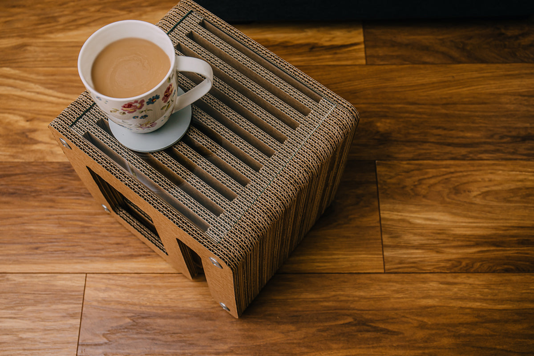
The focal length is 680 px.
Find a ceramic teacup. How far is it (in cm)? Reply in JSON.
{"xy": [152, 99], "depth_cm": 61.7}
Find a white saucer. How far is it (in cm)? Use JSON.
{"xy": [155, 135], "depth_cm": 68.3}
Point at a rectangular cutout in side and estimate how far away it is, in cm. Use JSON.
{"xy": [128, 212], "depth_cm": 85.6}
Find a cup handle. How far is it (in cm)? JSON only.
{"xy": [199, 88], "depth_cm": 66.5}
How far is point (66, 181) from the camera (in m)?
0.93
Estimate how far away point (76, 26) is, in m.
1.04
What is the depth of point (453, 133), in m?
0.97
